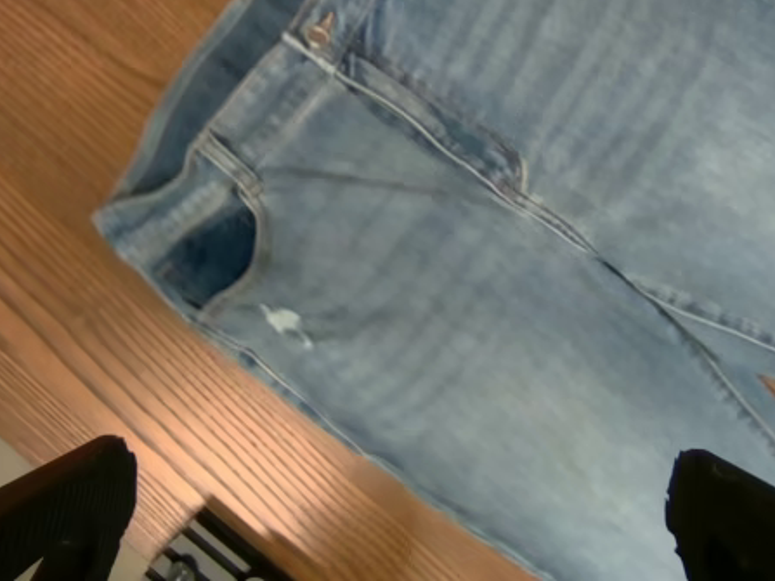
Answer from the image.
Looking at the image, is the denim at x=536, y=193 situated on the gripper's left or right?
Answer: Right.
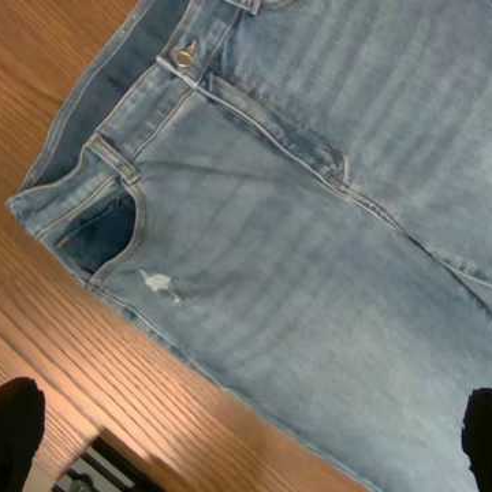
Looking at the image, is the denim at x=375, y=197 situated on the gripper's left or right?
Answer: Right.
